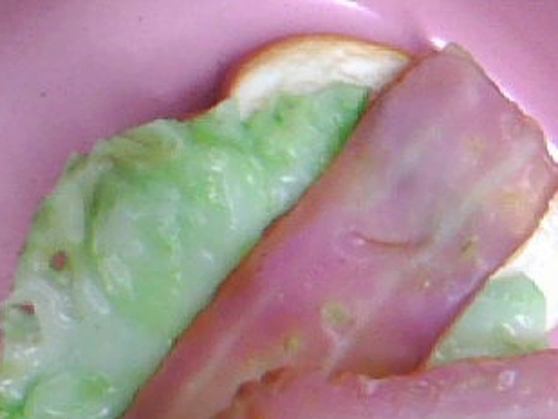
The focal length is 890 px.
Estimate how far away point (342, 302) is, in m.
0.18
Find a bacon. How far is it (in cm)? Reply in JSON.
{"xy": [441, 181], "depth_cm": 18.5}
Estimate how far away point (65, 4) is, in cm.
18.0
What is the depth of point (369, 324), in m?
0.18
